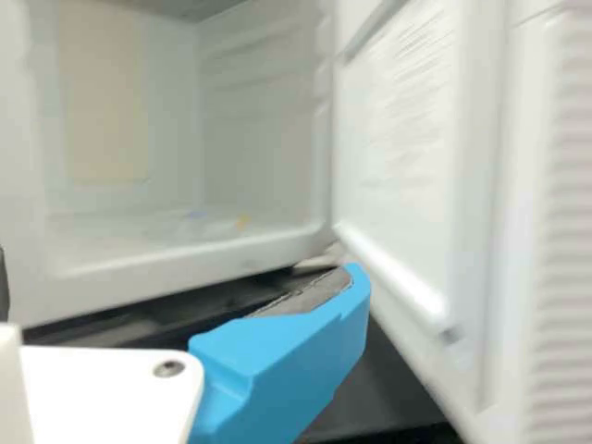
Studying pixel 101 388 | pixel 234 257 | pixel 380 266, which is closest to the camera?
pixel 101 388

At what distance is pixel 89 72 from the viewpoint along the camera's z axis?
0.535m

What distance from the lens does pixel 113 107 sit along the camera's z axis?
0.556 meters

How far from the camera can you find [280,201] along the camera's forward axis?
51.4 centimetres

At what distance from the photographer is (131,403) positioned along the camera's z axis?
0.198ft

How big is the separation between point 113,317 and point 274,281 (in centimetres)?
16.5

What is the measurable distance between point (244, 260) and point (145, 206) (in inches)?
10.90

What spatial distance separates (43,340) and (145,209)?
322 millimetres

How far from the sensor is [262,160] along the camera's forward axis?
0.535 metres

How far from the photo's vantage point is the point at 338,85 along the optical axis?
0.432 m

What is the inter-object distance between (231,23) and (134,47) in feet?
0.457

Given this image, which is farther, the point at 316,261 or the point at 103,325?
the point at 316,261

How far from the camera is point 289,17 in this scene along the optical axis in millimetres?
461

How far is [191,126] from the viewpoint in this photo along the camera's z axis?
2.037ft

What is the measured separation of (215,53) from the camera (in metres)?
0.587

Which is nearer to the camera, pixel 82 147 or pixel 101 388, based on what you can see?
pixel 101 388

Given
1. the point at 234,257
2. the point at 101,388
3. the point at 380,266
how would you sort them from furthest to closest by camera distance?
1. the point at 234,257
2. the point at 380,266
3. the point at 101,388

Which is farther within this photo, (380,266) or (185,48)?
(185,48)

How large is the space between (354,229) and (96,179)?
377 mm

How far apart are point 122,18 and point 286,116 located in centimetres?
27.1

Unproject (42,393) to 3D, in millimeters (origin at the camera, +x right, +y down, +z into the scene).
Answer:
(-38, 26, 60)

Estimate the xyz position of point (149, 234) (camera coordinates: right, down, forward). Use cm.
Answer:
(-14.9, 1.3, 40.1)

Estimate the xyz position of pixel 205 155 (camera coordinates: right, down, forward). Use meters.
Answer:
(-0.149, -0.105, 0.640)
